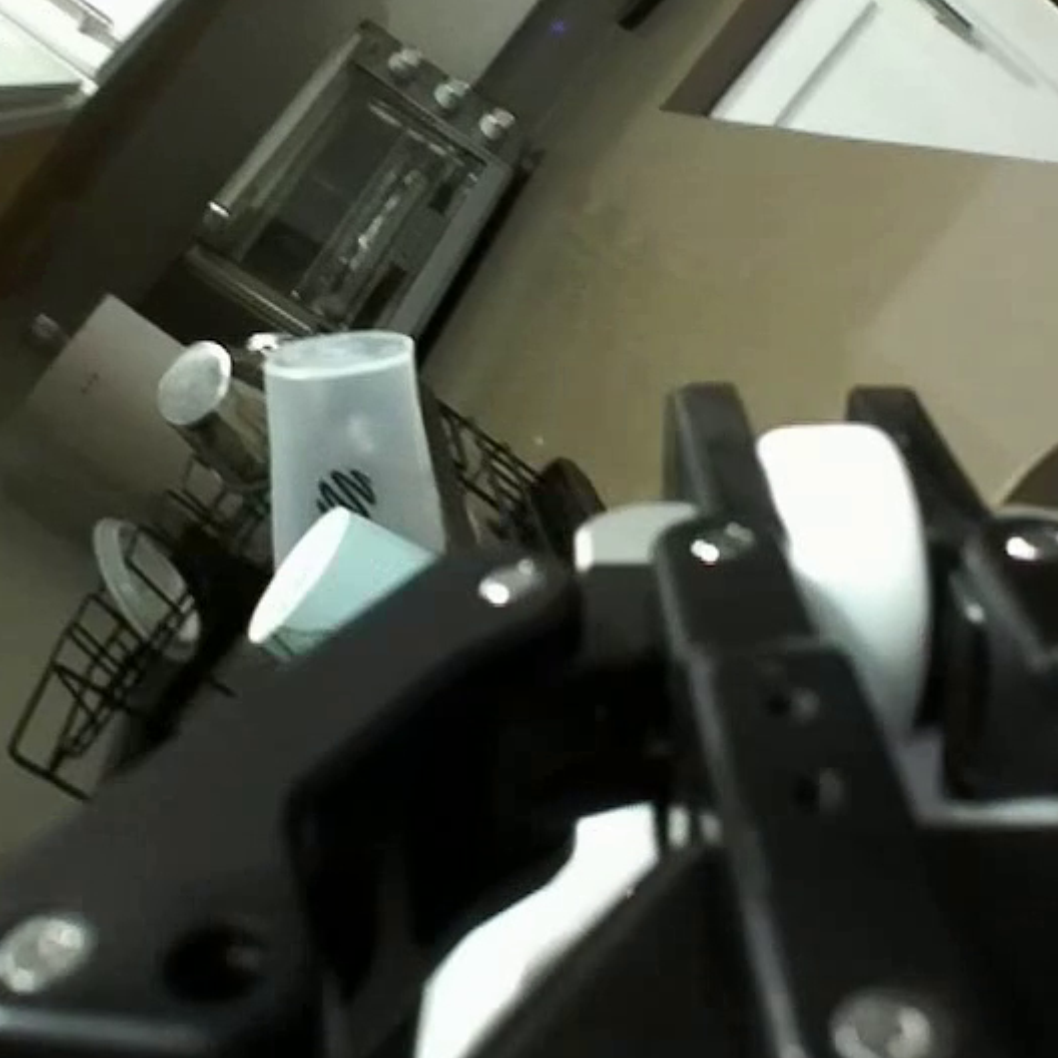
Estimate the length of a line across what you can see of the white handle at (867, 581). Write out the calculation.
True span ~ 3.2 cm
Opposite edges: (823, 423), (910, 729)
Span in the image = sqrt((910 - 823)**2 + (729 - 423)**2) = 318 px
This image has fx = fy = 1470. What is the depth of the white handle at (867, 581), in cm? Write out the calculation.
Distance = focal length * true span / span in the image = 1470 * 3.2 / 318 = 14.8 cm
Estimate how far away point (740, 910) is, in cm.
7.8
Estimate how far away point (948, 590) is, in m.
0.13
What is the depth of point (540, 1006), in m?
0.08
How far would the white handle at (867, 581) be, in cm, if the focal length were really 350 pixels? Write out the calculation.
Distance = focal length * true span / span in the image = 350 * 3.2 / 318 = 3.5 cm
